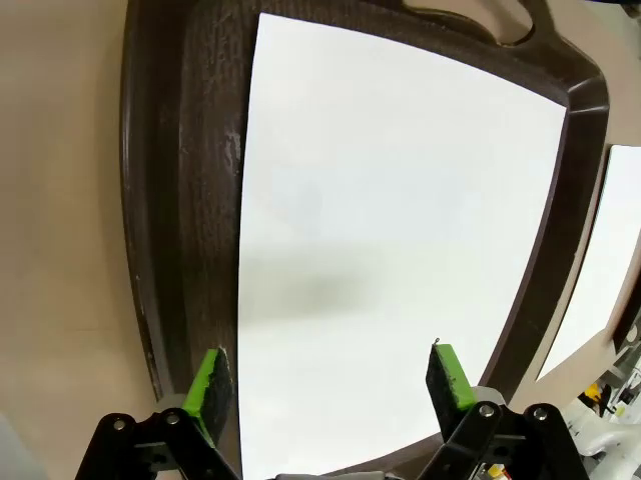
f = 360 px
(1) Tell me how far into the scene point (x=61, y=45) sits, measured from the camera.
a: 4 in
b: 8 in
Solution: a
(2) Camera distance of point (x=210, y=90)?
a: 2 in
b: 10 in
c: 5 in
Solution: c
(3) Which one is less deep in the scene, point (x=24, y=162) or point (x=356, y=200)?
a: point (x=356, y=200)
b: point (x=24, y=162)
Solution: b
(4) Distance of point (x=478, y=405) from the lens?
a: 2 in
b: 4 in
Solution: b
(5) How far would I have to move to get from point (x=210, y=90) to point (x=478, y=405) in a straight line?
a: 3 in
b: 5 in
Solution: b
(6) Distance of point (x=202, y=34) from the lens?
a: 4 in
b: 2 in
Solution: a
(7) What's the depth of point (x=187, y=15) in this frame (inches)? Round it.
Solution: 4 in.
